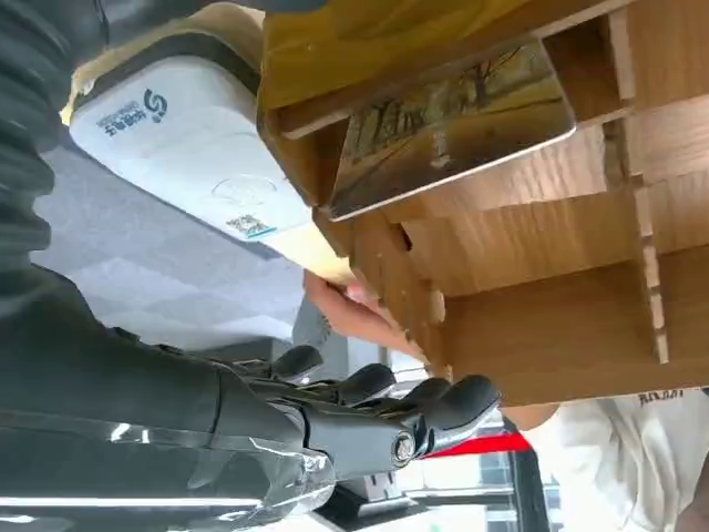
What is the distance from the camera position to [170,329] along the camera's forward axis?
115.28 inches

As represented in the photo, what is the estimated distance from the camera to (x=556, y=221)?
0.212 m

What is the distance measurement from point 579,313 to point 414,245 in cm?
8.7

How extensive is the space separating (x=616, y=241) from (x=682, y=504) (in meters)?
0.590

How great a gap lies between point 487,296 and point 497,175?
93 millimetres

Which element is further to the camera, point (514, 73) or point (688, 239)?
point (688, 239)

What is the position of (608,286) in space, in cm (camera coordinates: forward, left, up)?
(22.6, -12.3, -1.0)

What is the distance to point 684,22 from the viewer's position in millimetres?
123

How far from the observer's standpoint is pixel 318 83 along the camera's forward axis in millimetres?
148

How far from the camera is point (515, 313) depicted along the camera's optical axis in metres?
0.244

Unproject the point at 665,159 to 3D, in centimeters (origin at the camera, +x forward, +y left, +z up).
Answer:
(16.8, -11.2, 3.9)

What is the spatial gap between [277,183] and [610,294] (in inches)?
6.77

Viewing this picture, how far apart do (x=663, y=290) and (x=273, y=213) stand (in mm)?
200

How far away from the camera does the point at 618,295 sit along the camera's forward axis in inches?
8.76

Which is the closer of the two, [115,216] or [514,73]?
[514,73]

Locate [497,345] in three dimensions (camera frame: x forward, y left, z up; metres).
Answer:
(0.243, -0.074, -0.041)

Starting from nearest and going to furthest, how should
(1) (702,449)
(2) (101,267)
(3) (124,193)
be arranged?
(1) (702,449) → (3) (124,193) → (2) (101,267)

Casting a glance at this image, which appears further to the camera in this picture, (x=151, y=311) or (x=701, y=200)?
(x=151, y=311)

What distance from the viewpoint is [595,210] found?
0.204m

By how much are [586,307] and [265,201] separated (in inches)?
6.77

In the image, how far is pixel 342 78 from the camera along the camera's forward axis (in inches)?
5.69

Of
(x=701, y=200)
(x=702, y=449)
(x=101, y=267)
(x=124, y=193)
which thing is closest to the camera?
(x=701, y=200)

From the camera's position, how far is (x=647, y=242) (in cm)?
15.8
